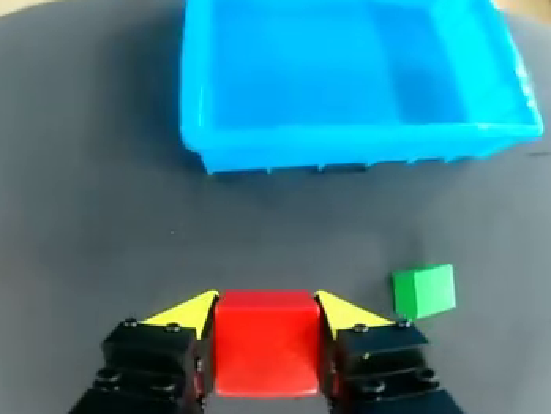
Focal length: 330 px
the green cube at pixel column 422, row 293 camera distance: 183 mm.
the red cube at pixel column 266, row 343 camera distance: 97 mm.
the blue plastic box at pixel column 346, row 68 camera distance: 231 mm.
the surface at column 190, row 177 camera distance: 212 mm.
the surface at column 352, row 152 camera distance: 188 mm.
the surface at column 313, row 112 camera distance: 223 mm.
